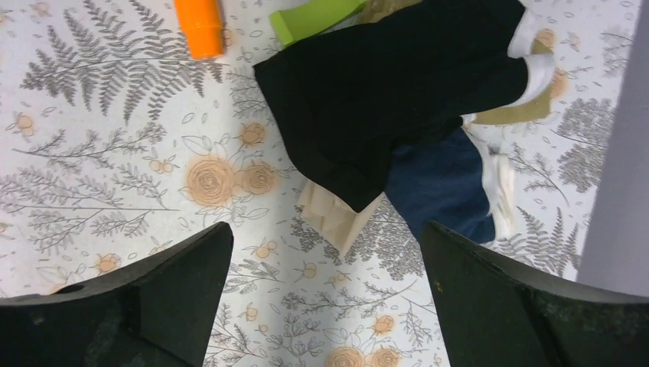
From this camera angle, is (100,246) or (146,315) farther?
(100,246)

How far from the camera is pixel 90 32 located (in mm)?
260

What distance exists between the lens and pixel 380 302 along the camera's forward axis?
0.322 metres

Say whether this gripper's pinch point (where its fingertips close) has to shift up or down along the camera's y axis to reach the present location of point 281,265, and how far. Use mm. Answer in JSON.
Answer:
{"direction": "down", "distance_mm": 54}

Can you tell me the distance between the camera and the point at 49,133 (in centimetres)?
26.9

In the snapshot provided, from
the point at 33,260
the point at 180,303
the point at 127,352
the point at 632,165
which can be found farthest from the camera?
the point at 632,165

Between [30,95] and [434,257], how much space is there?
1.073ft

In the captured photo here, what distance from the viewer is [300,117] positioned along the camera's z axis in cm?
26.2

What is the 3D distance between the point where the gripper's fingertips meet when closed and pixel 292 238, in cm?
16.0

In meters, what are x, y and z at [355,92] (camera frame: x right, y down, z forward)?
(0.022, -0.074, 0.259)

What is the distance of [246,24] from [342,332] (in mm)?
292

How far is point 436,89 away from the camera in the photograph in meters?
0.232

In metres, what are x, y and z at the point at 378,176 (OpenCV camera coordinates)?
(0.041, -0.009, 0.267)

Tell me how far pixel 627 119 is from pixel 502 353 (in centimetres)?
35.0

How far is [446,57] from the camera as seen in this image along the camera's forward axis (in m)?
0.258

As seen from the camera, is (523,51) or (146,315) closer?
(146,315)

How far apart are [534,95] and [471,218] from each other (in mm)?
107

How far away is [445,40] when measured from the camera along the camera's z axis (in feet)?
0.851

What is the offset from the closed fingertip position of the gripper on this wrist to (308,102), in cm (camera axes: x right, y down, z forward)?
(-1.5, -8.6, 11.2)

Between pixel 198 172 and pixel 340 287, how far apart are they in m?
0.168

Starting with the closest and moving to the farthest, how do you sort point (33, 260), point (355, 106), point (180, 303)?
1. point (180, 303)
2. point (355, 106)
3. point (33, 260)

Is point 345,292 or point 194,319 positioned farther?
point 345,292

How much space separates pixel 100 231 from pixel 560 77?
0.436 metres

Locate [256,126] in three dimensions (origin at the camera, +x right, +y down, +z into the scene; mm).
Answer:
(-62, -52, 284)

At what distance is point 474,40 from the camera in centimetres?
26.3

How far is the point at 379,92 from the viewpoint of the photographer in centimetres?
24.9

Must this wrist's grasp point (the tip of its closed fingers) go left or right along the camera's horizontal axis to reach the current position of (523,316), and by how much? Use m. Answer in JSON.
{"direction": "right", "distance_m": 0.043}
